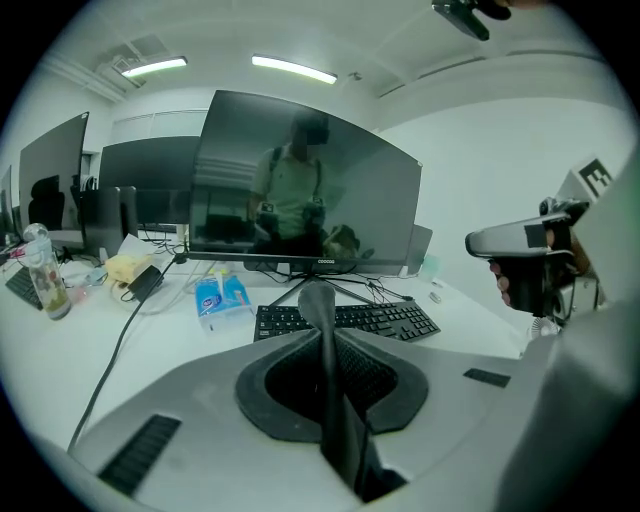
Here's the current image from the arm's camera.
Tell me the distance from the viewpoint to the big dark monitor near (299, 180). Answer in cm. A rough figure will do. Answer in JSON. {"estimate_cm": 30}
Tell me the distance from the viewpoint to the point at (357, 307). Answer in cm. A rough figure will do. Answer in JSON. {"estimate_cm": 35}
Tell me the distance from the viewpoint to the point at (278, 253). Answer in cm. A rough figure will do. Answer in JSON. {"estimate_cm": 32}
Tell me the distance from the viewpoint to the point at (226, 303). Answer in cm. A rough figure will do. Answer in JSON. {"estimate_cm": 24}
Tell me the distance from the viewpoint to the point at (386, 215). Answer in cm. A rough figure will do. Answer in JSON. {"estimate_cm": 41}
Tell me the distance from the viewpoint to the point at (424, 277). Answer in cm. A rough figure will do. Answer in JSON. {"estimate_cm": 66}
